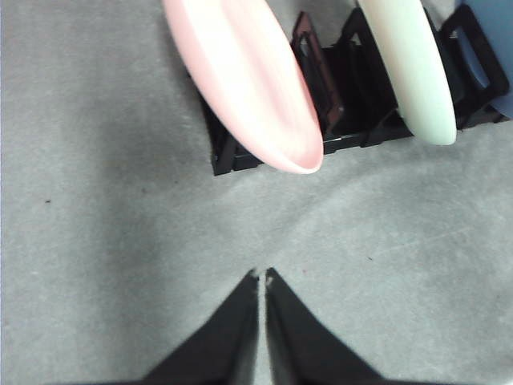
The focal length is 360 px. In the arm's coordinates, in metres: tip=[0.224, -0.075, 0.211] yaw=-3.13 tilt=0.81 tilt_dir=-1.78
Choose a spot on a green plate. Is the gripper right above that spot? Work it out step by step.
Green plate: pixel (409, 65)
Going straight down, the gripper lands at: (213, 325)
Offset right in the image ≈ 0.113 m
Offset up in the image ≈ 0.159 m
Image right, in the arm's axes = (cos(yaw), sin(yaw)) = (cos(-3.13), sin(-3.13)) = (-1.000, -0.012)
Image up, in the arm's axes = (-sin(yaw), cos(yaw)) = (0.012, -1.000)
Move = offset right · image right + offset up · image up = 0.113 · (-1.000, -0.012) + 0.159 · (0.012, -1.000) = (-0.111, -0.160) m
Target = tip + move = (0.224, -0.075) + (-0.111, -0.160) = (0.113, -0.235) m
Length of the move = √((-0.111)² + (-0.160)²) = 0.195 m
Lined up (within 0.02 m)? 0.195 ≥ 0.02, so no
